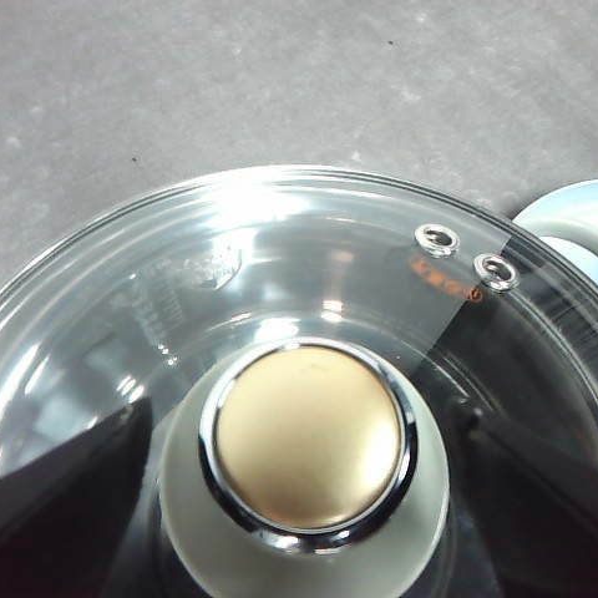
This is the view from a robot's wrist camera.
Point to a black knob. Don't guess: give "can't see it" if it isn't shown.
can't see it
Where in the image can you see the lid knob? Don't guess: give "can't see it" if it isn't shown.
(x=308, y=436)
